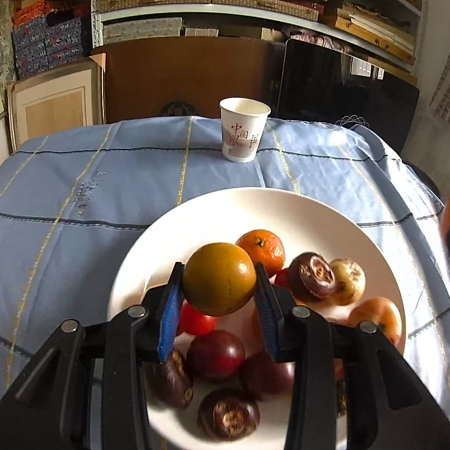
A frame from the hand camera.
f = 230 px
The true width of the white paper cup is 6cm.
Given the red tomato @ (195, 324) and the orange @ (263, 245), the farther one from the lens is the orange.
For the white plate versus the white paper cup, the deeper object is the white paper cup.
